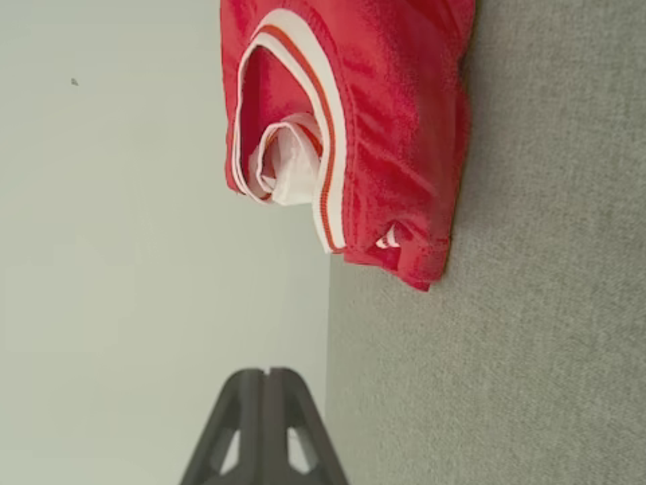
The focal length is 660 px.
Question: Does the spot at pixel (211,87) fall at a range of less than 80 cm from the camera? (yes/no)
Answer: yes

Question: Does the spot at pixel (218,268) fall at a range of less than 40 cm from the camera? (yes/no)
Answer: no

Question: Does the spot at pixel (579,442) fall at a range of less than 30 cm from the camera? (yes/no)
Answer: yes

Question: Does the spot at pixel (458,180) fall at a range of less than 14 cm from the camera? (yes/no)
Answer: no

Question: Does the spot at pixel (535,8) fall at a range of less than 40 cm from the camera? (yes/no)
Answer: yes

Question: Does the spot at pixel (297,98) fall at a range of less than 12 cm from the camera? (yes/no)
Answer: no

